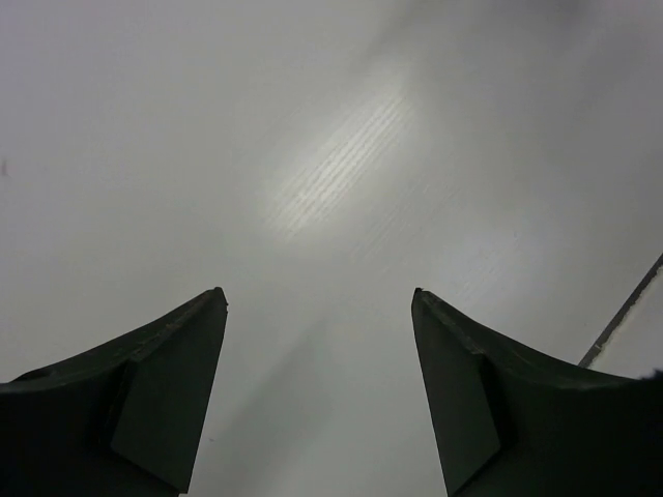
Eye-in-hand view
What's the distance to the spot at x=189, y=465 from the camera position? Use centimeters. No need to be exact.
Its depth is about 11 cm.

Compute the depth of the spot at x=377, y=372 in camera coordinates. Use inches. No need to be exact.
The camera is 13 in from the spot at x=377, y=372.

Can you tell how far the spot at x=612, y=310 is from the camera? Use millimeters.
Approximately 376 mm.

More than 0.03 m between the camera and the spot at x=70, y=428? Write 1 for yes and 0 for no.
1

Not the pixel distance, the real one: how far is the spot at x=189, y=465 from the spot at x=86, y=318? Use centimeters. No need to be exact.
24 cm

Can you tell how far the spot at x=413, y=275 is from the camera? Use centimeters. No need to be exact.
Close to 35 cm.

